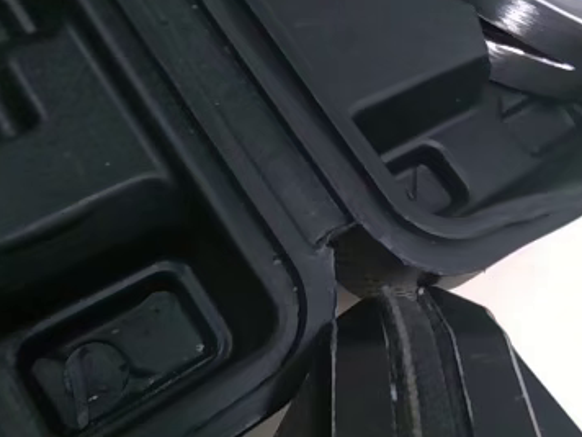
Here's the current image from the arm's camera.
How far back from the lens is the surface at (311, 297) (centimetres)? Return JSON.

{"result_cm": 8.6}

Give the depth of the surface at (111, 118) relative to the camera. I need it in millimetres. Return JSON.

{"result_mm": 101}

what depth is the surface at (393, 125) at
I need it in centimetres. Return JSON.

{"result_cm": 11.5}

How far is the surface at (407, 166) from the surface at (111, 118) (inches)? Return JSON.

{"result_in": 2.1}

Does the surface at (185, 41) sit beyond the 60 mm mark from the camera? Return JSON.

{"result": true}

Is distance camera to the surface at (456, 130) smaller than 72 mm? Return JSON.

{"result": false}

